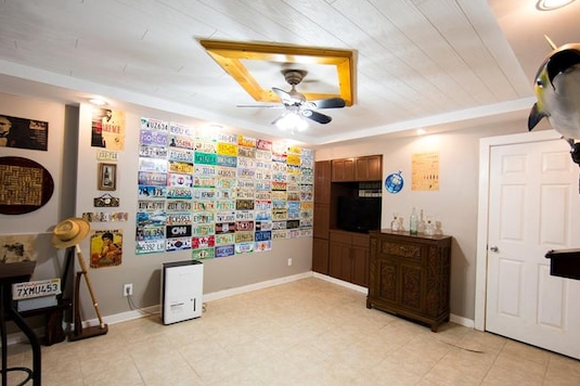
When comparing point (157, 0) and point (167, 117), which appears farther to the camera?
point (167, 117)

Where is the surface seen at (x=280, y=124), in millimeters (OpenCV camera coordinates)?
(-83, -642, 2654)

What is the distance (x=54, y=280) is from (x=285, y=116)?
2697 millimetres

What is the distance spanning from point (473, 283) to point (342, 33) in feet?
9.99

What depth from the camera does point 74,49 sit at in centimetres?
212

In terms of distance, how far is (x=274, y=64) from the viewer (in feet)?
7.25

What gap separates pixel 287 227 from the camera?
473cm

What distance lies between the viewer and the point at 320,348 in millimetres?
2590

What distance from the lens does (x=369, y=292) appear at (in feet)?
11.8

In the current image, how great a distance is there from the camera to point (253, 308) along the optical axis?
3.55m

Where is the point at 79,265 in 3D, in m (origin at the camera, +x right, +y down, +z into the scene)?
(-2.17, 0.75, 2.95)

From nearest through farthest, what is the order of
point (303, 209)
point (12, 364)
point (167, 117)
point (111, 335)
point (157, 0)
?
point (157, 0), point (12, 364), point (111, 335), point (167, 117), point (303, 209)

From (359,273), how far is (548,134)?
2.83 m

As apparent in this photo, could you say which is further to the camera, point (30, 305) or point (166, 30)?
point (30, 305)

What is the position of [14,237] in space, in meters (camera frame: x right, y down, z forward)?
(-2.62, 0.44, 2.75)

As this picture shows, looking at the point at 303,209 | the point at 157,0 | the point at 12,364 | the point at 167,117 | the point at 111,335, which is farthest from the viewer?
the point at 303,209

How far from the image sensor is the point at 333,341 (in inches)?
108

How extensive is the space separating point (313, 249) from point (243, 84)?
3399 millimetres

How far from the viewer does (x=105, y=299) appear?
310 cm

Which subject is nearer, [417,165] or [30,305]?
[30,305]

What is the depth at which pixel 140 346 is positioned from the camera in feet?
8.65

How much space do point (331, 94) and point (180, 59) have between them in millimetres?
1347

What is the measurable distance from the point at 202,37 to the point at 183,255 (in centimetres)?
265
